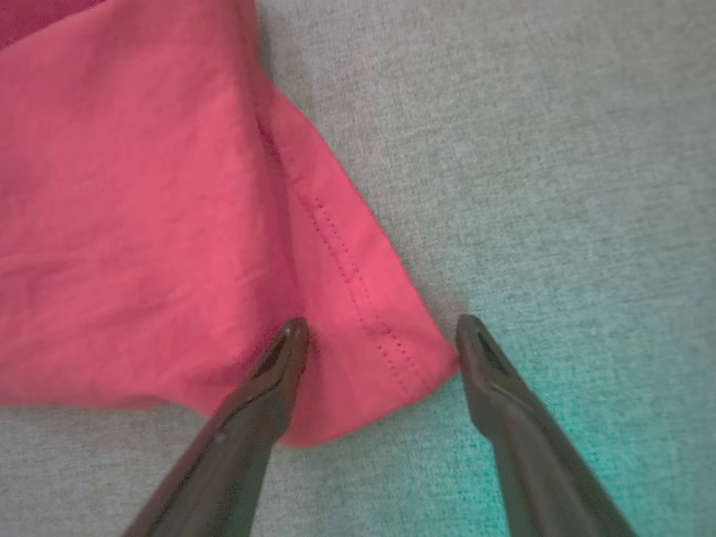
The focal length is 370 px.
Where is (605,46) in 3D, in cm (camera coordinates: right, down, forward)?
(7.4, -6.7, 10.9)

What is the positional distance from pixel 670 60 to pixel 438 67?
6.7 cm

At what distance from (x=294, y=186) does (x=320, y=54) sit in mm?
51

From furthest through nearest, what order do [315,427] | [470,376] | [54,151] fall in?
[54,151] → [315,427] → [470,376]

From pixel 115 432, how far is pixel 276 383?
7.6cm

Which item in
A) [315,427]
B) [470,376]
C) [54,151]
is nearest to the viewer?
[470,376]

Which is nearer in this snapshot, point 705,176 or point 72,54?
point 705,176

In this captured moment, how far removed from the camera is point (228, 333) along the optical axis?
103 millimetres

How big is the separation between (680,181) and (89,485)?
7.96 inches

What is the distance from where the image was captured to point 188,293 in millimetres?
112

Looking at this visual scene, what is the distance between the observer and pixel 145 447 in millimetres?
116

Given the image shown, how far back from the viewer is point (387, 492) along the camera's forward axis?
3.93 inches

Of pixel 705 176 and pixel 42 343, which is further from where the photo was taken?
pixel 42 343

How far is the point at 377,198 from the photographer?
0.115m

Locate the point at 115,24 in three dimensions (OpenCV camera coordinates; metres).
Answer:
(-0.074, -0.074, 0.118)

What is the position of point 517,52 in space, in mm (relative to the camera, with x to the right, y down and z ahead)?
(50, -67, 116)

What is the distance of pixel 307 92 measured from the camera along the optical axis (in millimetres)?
130

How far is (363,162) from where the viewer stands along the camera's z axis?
11.9 cm

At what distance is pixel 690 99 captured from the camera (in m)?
0.099

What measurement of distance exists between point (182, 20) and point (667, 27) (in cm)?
14.5

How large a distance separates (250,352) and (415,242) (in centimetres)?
5.6

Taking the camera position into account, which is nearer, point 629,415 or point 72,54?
point 629,415

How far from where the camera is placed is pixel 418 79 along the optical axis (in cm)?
12.1
